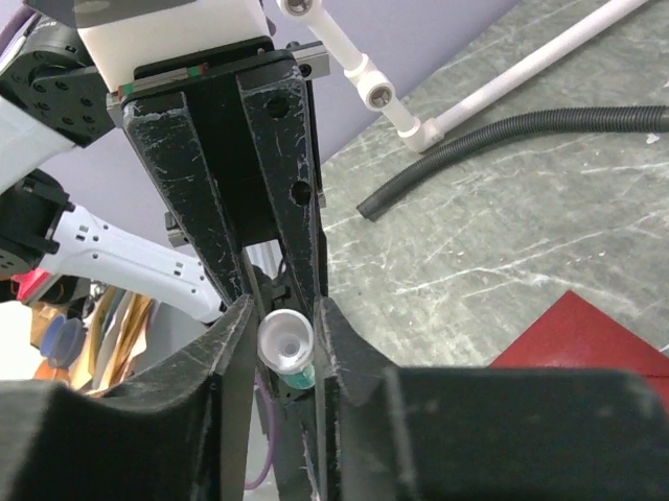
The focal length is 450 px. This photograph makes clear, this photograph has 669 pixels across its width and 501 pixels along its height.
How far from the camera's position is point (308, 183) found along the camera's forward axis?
168 millimetres

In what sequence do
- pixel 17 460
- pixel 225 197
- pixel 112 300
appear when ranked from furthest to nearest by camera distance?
pixel 112 300 > pixel 225 197 > pixel 17 460

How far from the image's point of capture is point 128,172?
28.07 inches

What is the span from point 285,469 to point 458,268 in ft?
1.051

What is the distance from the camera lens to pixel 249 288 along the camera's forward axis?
0.181 m

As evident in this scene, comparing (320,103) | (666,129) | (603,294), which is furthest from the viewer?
(320,103)

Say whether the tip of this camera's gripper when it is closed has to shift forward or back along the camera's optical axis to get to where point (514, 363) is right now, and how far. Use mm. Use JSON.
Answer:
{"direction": "forward", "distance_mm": 307}

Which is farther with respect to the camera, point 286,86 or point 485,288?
point 485,288

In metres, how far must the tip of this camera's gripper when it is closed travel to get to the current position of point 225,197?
0.056

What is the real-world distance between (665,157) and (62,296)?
1497 millimetres

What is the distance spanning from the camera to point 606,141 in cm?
50.9

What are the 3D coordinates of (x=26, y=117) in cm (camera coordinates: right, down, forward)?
(-18.9, -8.2, 26.4)

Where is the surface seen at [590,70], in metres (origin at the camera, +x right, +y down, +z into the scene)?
(0.306, -0.217, 0.560)

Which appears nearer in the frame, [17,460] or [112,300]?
[17,460]

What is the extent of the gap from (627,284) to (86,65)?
46.9 centimetres

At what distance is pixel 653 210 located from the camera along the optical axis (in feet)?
1.476

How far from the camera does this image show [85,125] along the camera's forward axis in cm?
26.2

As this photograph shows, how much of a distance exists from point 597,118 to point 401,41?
0.317 m

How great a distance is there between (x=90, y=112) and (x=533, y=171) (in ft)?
1.557

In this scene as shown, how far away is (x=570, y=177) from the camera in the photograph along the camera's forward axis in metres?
0.514

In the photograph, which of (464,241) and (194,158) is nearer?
(194,158)

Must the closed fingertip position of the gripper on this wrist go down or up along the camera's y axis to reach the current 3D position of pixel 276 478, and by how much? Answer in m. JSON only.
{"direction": "down", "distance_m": 0.263}

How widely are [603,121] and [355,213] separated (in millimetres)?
327

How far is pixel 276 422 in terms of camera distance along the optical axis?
1.938 feet

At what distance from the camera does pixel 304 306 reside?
0.594ft

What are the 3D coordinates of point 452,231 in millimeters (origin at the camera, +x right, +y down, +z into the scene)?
(145, -24, 573)

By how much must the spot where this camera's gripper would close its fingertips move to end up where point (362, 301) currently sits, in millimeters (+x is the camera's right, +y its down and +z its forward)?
(51, 49, 457)
